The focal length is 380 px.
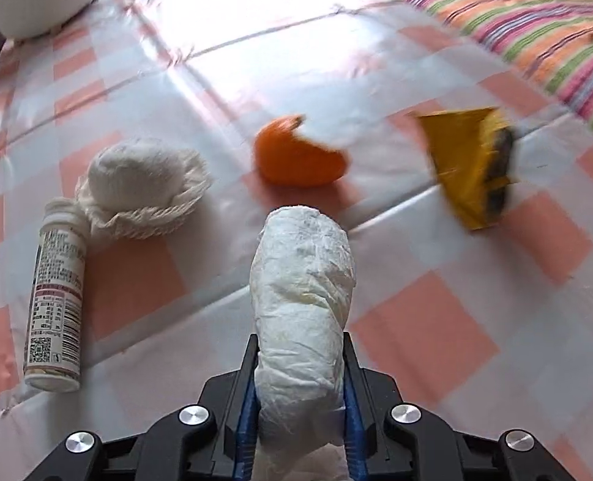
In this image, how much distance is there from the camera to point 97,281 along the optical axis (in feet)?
0.615

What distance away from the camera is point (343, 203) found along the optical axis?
0.692ft

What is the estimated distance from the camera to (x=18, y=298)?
182mm

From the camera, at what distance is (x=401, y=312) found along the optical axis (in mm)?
172

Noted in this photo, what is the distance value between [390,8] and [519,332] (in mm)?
394

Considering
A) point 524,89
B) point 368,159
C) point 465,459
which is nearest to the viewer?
point 465,459

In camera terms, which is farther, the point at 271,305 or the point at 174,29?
the point at 174,29

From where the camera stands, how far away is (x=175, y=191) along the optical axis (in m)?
0.192

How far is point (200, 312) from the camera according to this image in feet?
0.580

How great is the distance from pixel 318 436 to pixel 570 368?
0.490 ft

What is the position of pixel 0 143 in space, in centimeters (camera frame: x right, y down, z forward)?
(-28.8, -9.7, 27.3)

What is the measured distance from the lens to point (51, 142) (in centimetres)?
26.4

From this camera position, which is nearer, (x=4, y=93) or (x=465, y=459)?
(x=465, y=459)

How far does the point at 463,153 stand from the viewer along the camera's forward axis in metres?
0.196

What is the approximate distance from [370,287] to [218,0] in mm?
432

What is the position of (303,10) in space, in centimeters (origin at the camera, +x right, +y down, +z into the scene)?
(0.7, -26.6, 37.6)

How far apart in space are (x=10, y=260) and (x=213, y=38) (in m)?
0.285

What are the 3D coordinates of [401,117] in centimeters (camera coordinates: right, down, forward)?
(7.6, -8.9, 25.5)

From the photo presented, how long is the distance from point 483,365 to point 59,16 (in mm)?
664

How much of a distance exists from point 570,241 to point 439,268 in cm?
9.8

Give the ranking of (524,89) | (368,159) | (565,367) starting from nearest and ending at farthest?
1. (565,367)
2. (368,159)
3. (524,89)

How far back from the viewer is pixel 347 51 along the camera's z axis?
313 mm

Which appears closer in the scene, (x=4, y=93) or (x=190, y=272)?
(x=190, y=272)
